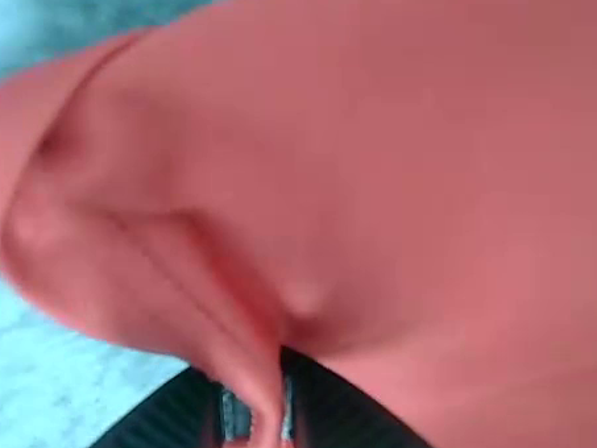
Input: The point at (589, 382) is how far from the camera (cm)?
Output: 13.7
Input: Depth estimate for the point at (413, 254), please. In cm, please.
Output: 11.3
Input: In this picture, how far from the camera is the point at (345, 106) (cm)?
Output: 9.5
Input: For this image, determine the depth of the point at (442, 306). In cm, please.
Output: 11.9
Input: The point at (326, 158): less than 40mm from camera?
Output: Nope.
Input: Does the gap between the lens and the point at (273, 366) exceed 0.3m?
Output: Nope.
